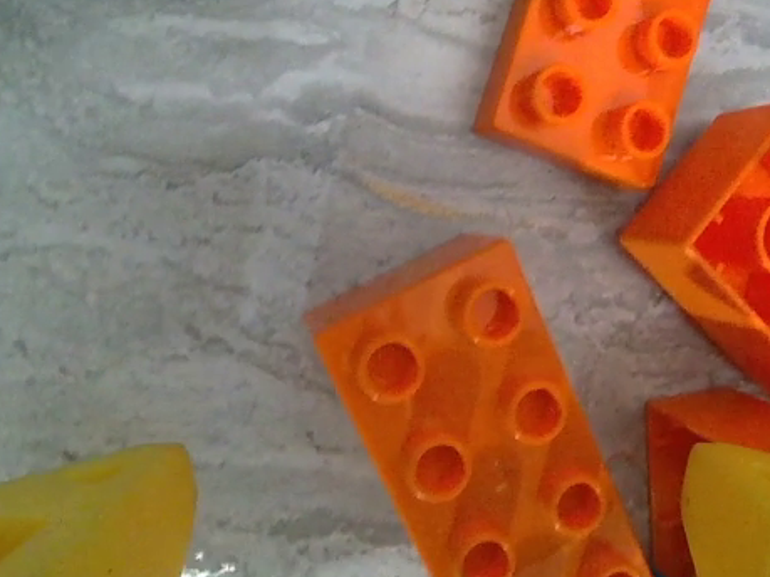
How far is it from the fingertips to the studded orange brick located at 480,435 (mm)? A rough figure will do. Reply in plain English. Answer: Roughly 9 mm.
